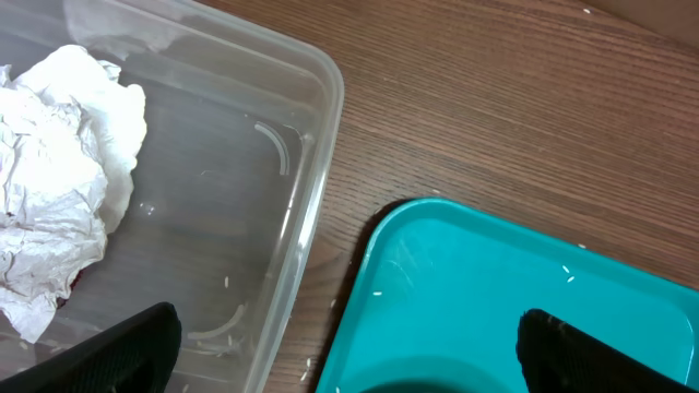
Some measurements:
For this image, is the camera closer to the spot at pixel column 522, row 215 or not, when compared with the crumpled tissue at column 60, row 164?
nope
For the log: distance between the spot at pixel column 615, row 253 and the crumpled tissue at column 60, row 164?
38.3 centimeters
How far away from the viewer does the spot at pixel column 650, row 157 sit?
29.6 centimeters
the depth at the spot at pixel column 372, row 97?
26.3 centimeters
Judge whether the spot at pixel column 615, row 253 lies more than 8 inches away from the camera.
yep
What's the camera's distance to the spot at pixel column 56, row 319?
21.7 centimeters
